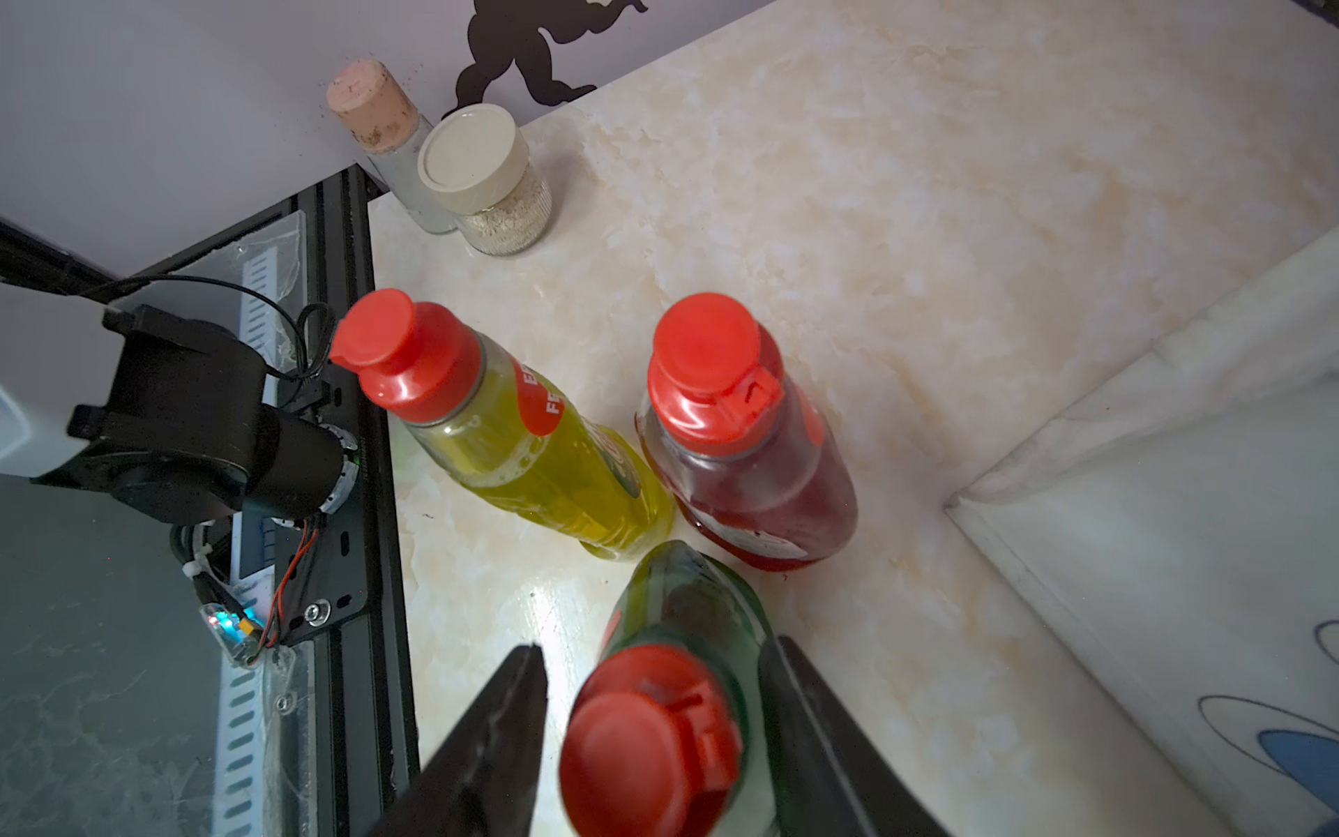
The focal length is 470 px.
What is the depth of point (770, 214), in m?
0.350
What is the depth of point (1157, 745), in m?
0.205
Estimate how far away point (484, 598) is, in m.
0.293
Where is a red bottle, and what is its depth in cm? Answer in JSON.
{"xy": [736, 437], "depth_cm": 9.7}
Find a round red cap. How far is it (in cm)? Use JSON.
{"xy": [713, 376], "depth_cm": 8.7}
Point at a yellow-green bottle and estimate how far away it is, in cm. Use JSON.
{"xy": [490, 420], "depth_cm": 13.6}
